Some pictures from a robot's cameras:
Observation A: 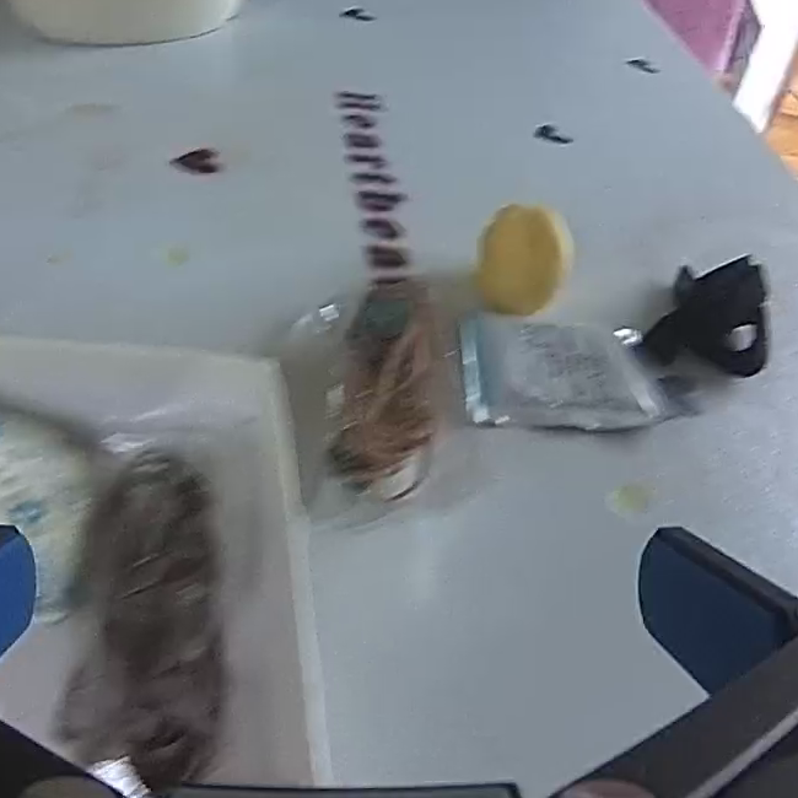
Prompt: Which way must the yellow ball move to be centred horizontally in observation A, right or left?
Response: Left

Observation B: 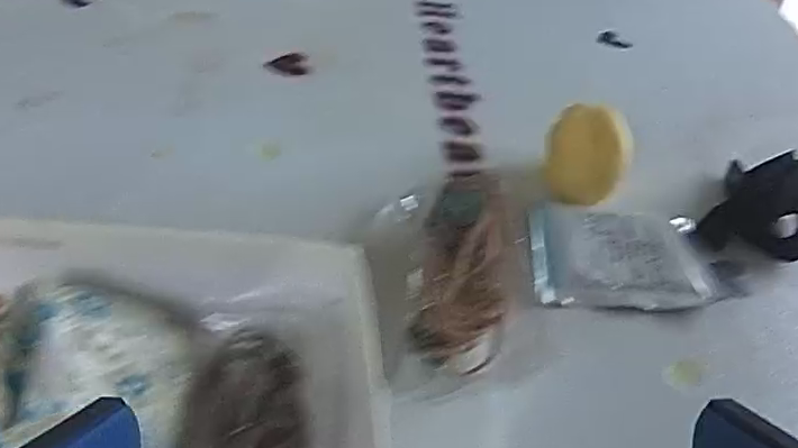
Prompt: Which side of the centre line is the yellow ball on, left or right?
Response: Right

